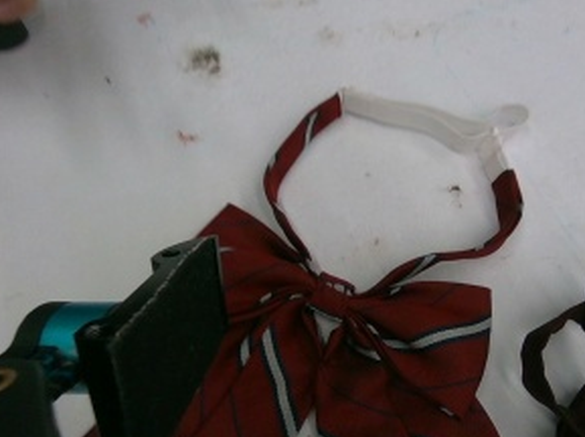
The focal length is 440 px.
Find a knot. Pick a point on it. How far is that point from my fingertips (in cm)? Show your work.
Where the fingertips would meet: pixel (393, 265), depth ≈ 11.2 cm
Knot: pixel (330, 298), depth ≈ 17.6 cm
Forward = object depth − fingertip depth = 17.6 − 11.2 = 6.4 cm
Right of the fingertips ≈ -2.0 cm
Down from the fingertips ≈ 1.7 cm
Straight-line distance = √(forward² + right² + down²) = √(6.4² + (-2.0)² + 1.7²) = 6.9 cm
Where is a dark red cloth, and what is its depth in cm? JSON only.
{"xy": [385, 377], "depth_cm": 16.7}
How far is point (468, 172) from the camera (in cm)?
22.4
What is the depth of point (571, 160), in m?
0.232
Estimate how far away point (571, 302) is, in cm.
19.5
